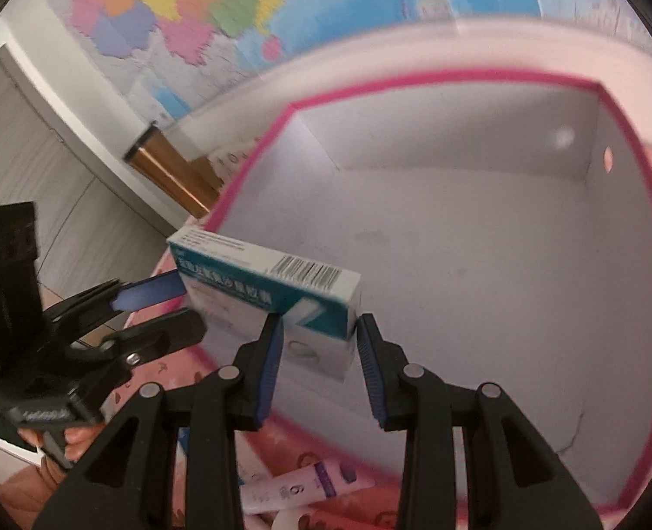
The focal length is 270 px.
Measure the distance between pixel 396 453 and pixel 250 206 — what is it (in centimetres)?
22.9

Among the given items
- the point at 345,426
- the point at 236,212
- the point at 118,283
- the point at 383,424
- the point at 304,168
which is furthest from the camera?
the point at 304,168

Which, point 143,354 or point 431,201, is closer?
point 143,354

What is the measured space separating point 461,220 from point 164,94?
21.72 inches

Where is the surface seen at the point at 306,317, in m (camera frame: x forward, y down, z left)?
(0.115, 0.023, 0.009)

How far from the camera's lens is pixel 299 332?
0.408ft

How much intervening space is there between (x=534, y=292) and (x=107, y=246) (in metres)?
1.554

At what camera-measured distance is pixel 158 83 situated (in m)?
0.345

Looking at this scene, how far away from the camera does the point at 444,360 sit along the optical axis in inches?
6.40

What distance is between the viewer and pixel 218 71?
0.922ft

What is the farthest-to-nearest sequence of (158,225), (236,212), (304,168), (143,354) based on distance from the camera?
(158,225) > (304,168) > (236,212) > (143,354)

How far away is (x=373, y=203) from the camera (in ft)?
0.857

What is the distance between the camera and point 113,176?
3.209 feet

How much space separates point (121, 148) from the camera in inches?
32.07

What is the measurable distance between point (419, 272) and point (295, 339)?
120 mm

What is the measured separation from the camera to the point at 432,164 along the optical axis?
23.9 cm

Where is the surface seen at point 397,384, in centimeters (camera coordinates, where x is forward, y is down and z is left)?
(7.6, 3.7, -2.3)

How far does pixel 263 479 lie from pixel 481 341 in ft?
0.611

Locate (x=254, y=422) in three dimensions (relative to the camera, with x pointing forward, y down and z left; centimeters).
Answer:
(6.5, 4.5, 2.0)

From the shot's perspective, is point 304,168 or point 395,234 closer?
point 395,234

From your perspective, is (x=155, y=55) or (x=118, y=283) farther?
(x=155, y=55)

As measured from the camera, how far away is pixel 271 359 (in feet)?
0.299

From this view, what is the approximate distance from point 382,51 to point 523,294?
238 mm
